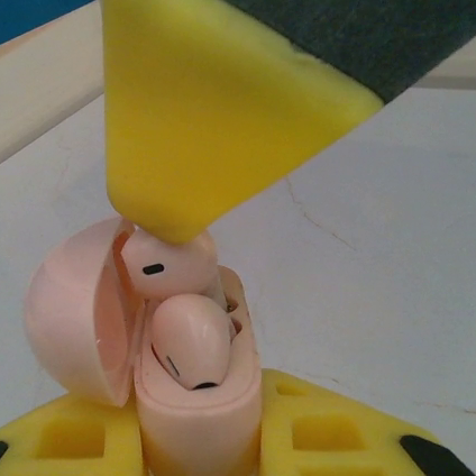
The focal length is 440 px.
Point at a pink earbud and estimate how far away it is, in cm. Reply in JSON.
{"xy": [190, 325], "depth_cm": 6.5}
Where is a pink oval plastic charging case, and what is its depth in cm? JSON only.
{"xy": [85, 316], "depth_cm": 6.0}
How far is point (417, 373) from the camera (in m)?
0.269
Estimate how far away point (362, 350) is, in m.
0.289
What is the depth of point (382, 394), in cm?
26.3
